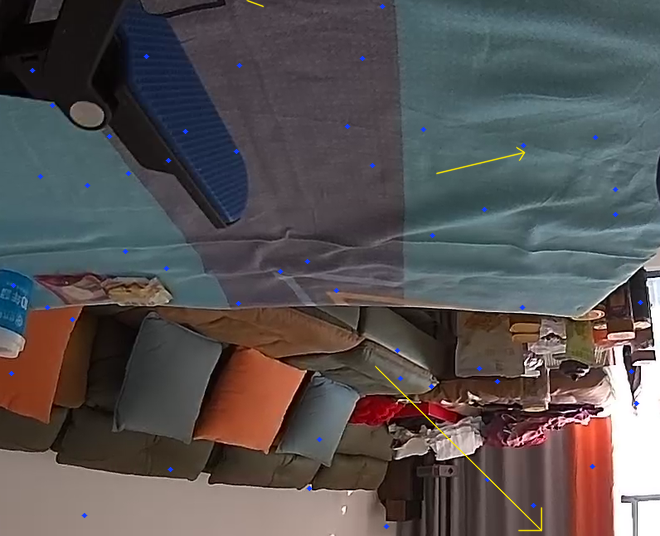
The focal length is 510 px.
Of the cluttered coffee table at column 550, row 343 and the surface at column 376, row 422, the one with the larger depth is the surface at column 376, row 422.
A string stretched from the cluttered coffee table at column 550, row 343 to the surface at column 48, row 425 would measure 5 ft.
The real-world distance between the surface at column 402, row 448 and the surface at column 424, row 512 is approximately 3 ft.
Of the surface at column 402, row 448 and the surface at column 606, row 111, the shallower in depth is the surface at column 606, row 111.
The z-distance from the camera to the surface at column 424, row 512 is 12 ft.
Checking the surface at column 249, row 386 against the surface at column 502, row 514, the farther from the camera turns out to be the surface at column 502, row 514.
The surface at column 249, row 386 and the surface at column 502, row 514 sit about 8 ft from each other.
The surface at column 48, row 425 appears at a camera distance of 5 ft.
